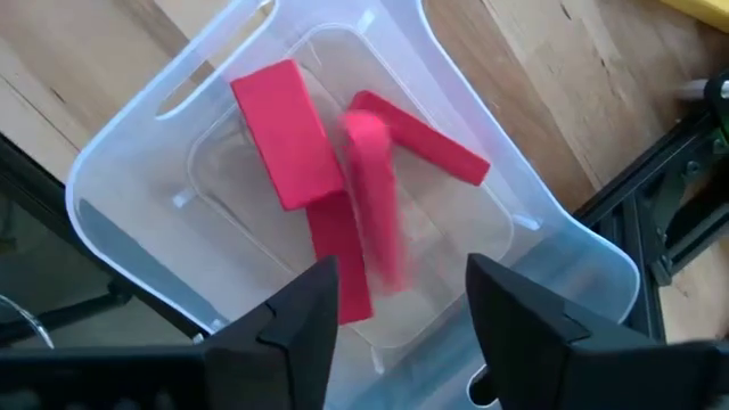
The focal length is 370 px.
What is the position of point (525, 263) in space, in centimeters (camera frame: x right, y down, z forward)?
(10.1, 3.7, 24.2)

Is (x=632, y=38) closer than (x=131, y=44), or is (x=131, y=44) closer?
(x=131, y=44)

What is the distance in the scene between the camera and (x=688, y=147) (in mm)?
226

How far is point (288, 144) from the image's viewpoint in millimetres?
158

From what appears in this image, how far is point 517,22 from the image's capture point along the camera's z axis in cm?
20.7

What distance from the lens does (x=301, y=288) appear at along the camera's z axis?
0.268 ft

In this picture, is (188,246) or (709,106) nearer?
(188,246)

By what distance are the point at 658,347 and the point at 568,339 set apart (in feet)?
0.057

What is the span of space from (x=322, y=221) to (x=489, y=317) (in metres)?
0.108

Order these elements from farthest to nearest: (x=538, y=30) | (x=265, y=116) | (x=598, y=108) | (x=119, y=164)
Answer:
1. (x=598, y=108)
2. (x=538, y=30)
3. (x=119, y=164)
4. (x=265, y=116)

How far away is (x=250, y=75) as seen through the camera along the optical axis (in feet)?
0.503

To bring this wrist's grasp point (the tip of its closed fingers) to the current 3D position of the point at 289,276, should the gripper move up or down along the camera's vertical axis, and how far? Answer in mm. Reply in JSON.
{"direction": "down", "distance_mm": 23}

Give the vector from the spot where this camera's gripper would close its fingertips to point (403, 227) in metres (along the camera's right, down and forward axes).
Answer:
(0.009, -0.006, 0.115)

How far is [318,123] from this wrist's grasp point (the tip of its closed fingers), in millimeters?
80

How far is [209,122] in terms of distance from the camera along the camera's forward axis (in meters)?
0.189

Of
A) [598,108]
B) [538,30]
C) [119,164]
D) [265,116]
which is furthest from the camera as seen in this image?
[598,108]

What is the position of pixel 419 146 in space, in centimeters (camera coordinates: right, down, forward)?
(2.6, -3.3, 20.0)

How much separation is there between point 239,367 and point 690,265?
0.355 meters

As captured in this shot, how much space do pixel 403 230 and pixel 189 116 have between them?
0.435 feet

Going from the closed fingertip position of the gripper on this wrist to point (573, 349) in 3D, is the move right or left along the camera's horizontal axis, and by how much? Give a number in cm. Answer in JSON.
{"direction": "right", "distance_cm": 2.1}

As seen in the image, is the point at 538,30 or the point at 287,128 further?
the point at 538,30

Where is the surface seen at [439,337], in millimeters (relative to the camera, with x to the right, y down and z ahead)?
(45, 87, 245)

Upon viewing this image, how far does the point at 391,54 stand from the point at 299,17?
0.166 ft

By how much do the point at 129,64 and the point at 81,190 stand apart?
0.067 m

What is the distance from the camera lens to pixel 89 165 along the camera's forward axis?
0.180 meters

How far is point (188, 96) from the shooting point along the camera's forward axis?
18.4cm

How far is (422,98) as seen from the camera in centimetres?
20.7
